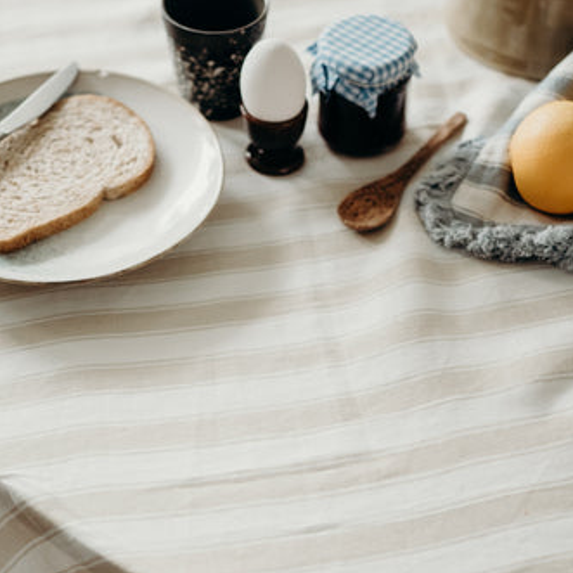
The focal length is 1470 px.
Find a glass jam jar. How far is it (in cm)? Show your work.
Position in the image: (362, 83)
Opposite edges: (357, 156), (369, 14)
Span in pixels = sqrt((369 - 357)^2 + (156 - 14)^2) = 143 px
Actual span: about 10.1 cm
Depth = focal length * actual span / span in pixels = 1470 * 10.1 / 143 = 103.8 cm
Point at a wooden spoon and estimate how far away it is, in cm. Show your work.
Position in the image: (393, 184)
Opposite edges: (348, 225), (464, 115)
Span in pixels = sqrt((464 - 348)^2 + (225 - 115)^2) = 160 px
Actual span: about 11.3 cm
Depth = focal length * actual span / span in pixels = 1470 * 11.3 / 160 = 103.8 cm
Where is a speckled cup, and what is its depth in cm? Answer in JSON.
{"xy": [213, 37], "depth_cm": 106.7}
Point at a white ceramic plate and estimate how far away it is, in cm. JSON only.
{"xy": [111, 220], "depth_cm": 103.9}
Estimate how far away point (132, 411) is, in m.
0.929
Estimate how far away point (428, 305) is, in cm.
97.8
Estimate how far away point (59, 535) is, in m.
0.872
